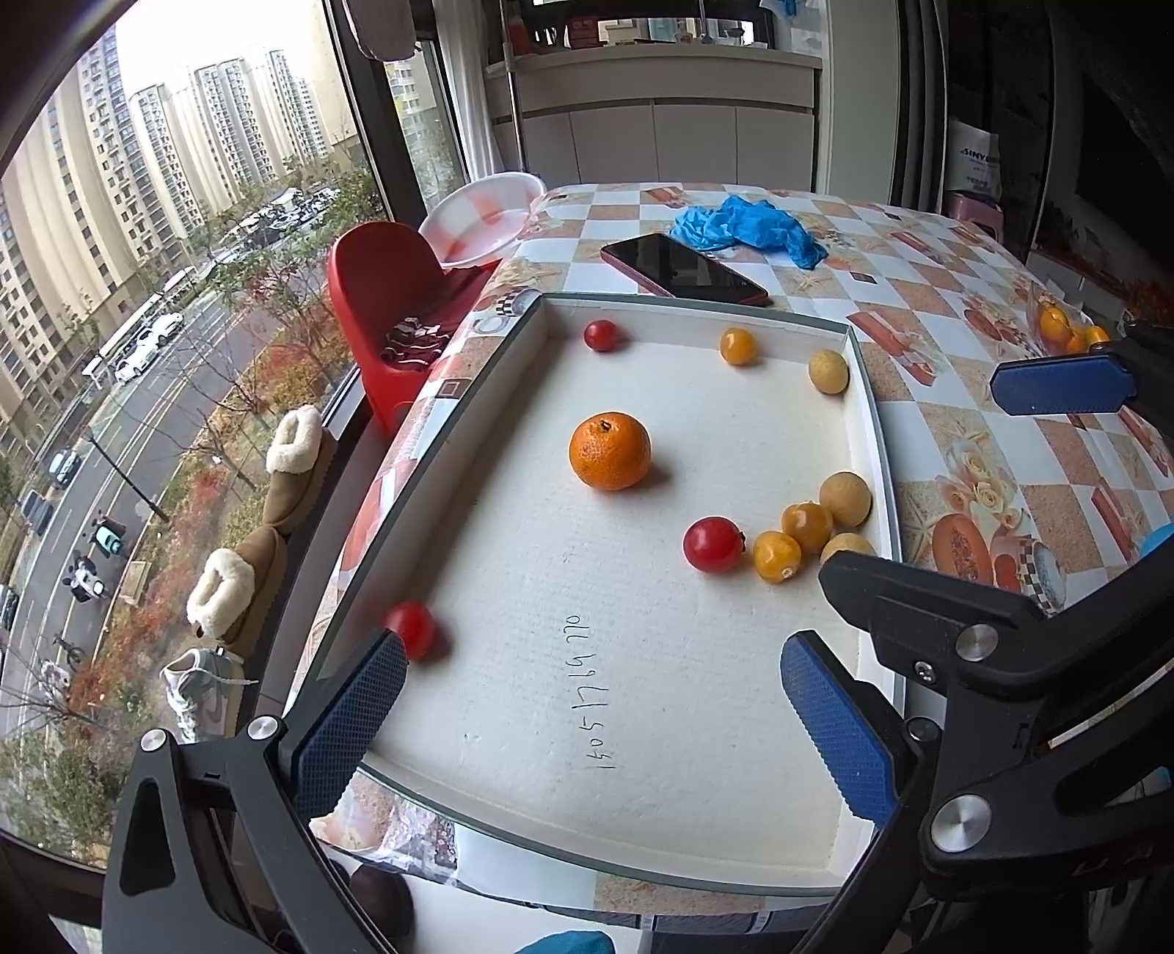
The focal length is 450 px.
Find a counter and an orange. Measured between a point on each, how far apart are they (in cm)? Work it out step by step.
Counter: pixel (954, 309), depth ≈ 30.7 cm
Orange: pixel (610, 450), depth ≈ 19.6 cm
Offset across the image ≈ 38.5 cm
Depth offset = 30.7 − 19.6 = 11.1 cm
Straight-line distance = √(offset across the image² + depth offset²) = √(38.5² + 11.1²) = 40.1 cm
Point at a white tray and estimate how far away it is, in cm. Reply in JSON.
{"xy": [661, 698], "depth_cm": 15.7}
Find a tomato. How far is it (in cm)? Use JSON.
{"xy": [412, 630], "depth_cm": 16.6}
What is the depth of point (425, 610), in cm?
17.6
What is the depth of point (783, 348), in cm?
26.2
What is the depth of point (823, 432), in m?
0.23
